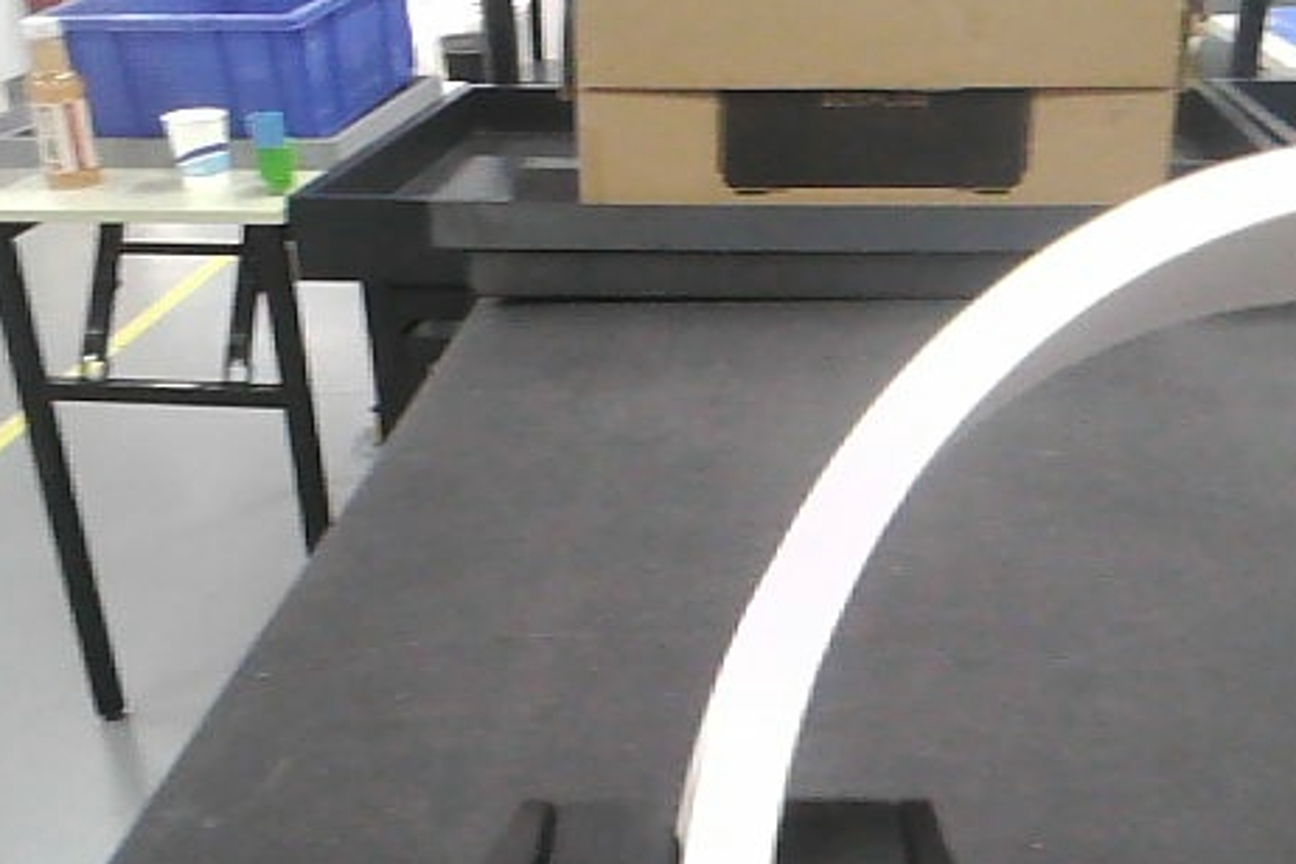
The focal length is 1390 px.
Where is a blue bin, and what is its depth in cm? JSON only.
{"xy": [239, 40], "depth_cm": 160.9}
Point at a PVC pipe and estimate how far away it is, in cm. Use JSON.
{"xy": [957, 422], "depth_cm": 11.8}
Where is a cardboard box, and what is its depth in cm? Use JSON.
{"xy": [871, 51], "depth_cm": 104.1}
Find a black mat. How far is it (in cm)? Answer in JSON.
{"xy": [394, 727], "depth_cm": 62.5}
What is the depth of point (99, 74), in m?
1.650
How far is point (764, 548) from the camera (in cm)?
75.7
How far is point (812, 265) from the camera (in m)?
1.096
